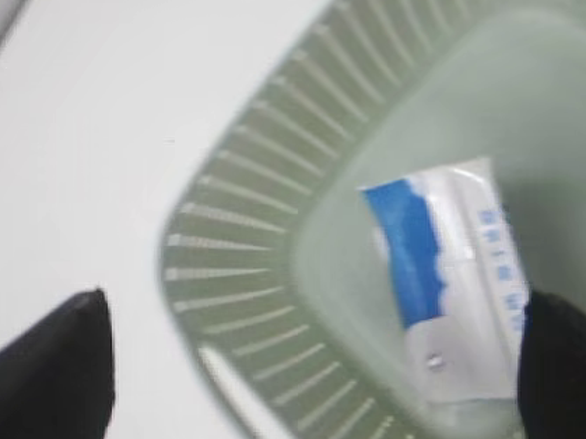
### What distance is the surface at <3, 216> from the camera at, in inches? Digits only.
13.5

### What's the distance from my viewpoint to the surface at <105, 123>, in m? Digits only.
0.331

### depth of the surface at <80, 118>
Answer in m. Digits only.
0.335

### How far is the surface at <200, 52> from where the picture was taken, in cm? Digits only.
32.1

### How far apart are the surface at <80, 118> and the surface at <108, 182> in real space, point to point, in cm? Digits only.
3.6

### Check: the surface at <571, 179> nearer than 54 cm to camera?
yep

